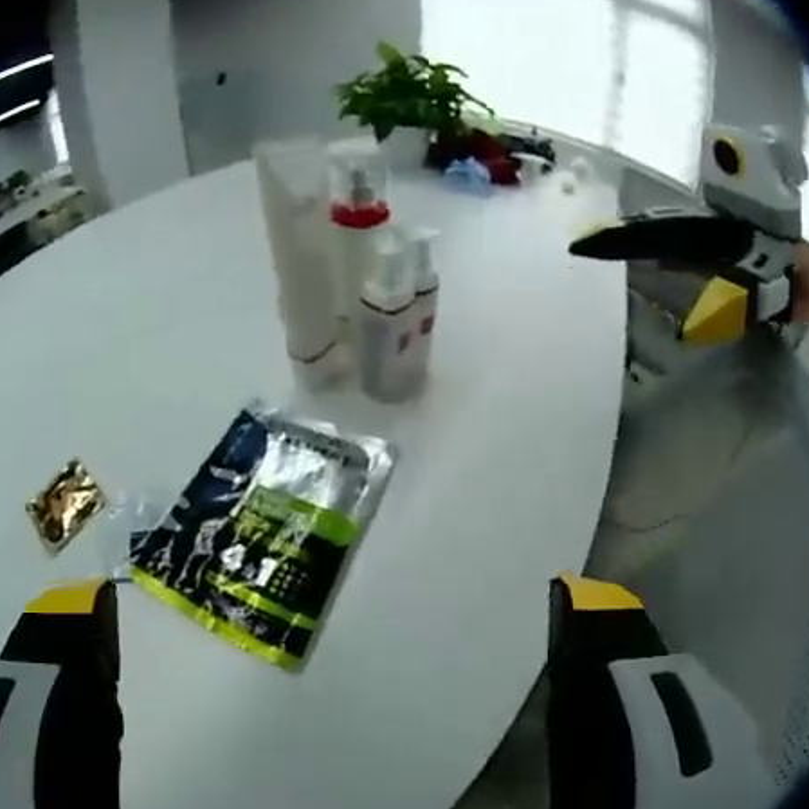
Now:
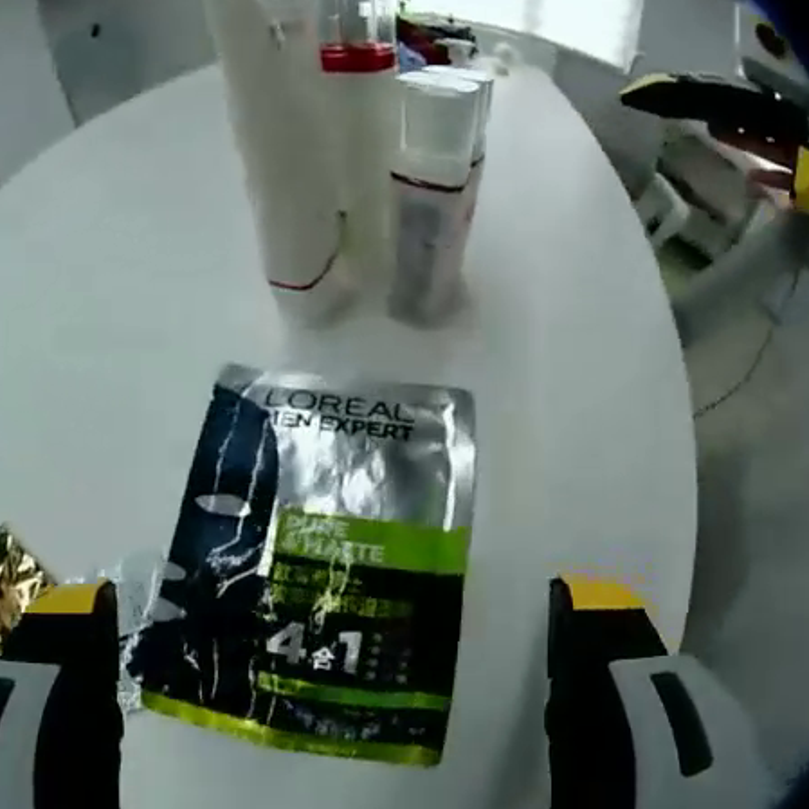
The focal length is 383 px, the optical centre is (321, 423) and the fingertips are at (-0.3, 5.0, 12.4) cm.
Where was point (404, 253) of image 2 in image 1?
[367, 350]
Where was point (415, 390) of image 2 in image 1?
[360, 439]
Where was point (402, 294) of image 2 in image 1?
[367, 379]
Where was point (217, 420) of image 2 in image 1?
[236, 429]
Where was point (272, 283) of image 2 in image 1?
[290, 354]
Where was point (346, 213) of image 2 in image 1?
[345, 317]
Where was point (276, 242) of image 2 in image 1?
[292, 329]
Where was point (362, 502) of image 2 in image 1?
[306, 493]
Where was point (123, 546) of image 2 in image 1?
[155, 478]
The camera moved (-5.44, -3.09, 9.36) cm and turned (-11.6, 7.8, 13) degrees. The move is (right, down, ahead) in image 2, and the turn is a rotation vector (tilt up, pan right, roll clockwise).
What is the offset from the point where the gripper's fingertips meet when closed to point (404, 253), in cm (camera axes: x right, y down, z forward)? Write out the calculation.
Match in image 1: (367, 350)
Lens distortion: large, but it mostly cancels out here
Corrected for the turn = (367, 350) rotated by (11.6, -7.8, -13) degrees = (288, 263)
Shift in x = 288 - 404 = -116 px
Pixels from centre = 288 - 321 = -33 px
Depth = (focal length · move right - pixels from centre · move ahead) / shift = (383 · (-5.44) - (-33) · 9.36) / (-116) = (-2083.52 - (-308.88)) / (-116) = -1774.64 / (-116) = 15.3 cm
Right of the camera ≈ 3.6 cm
Down from the camera ≈ -7.5 cm
From the fingertips = (right, down, depth) - fingertips = (3.6, -7.5, 15.3) - (-0.3, 5.0, 12.4) = (3.9, -12.5, 2.9) cm
Between the fingers? no
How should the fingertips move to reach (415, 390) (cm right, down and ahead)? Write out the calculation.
Match in image 1: (360, 439)
Lens distortion: small
Corrected for the turn = (360, 439) rotated by (11.6, -7.8, -13) degrees = (302, 358)
Shift in x = 302 - 415 = -113 px
Pixels from centre = 302 - 321 = -19 px
Depth = (focal length · move right - pixels from centre · move ahead) / shift = (383 · (-5.44) - (-19) · 9.36) / (-113) = (-2083.52 - (-177.84)) / (-113) = -1905.68 / (-113) = 16.9 cm
Right of the camera = (x - centre x) · depth / focal length = (415 - 321) · 16.9 / 383 = 4.1 cm
Down from the camera = (y - centre y) · depth / focal length = (390 - 423) · 16.9 / 383 = -1.5 cm
From the fingertips = (right, down, depth) - fingertips = (4.1, -1.5, 16.9) - (-0.3, 5.0, 12.4) = (4.4, -6.5, 4.5) cm
Between the fingers? no
